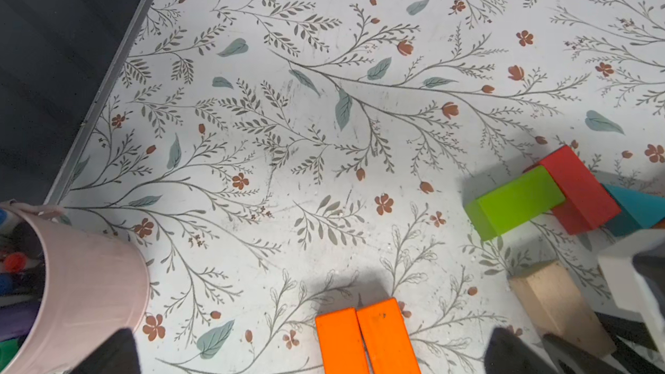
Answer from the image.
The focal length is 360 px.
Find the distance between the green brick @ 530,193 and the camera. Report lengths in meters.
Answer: 0.270 m
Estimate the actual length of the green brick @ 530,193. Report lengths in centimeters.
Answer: 6.7 cm
